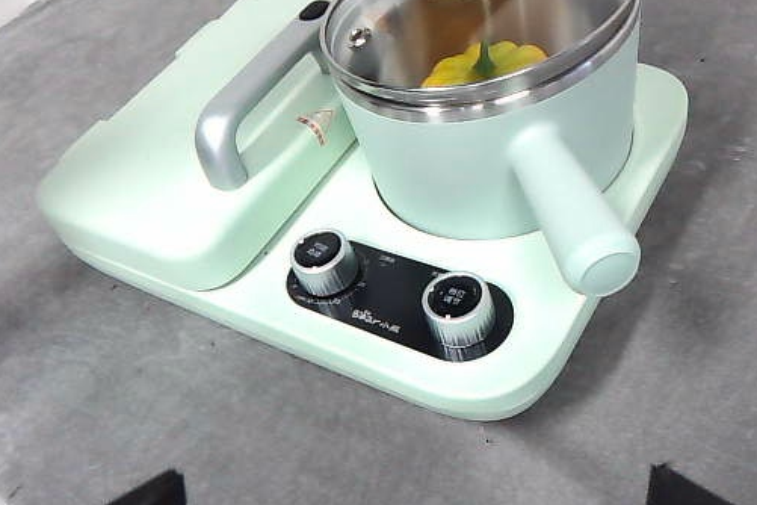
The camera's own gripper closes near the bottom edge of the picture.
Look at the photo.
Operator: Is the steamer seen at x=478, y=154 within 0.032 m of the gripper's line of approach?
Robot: No
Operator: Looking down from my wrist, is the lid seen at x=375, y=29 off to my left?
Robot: Yes
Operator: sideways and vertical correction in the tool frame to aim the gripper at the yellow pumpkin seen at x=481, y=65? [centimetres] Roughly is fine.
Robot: Right: 3 cm and up: 7 cm
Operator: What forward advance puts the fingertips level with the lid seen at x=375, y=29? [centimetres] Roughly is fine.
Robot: 30 cm
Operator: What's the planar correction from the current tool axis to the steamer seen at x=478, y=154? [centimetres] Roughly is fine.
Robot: Right: 3 cm and up: 3 cm
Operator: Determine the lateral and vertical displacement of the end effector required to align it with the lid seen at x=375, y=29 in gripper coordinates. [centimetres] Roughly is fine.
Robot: Left: 2 cm and up: 9 cm
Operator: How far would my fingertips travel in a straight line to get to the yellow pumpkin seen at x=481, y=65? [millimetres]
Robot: 286 mm
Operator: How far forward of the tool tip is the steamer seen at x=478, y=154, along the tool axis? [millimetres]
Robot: 223 mm
